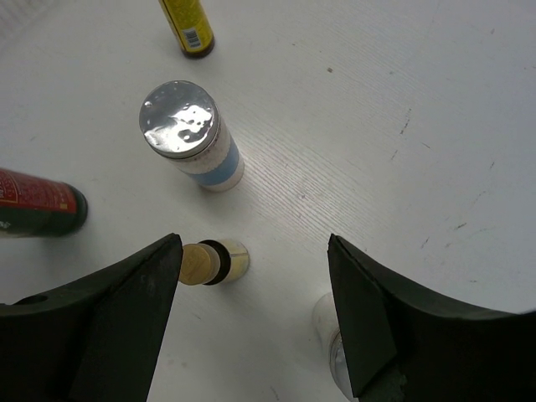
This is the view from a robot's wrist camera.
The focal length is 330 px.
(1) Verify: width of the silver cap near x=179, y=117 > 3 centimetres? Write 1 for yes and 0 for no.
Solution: 1
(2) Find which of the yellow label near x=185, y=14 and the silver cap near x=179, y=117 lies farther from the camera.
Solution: yellow label
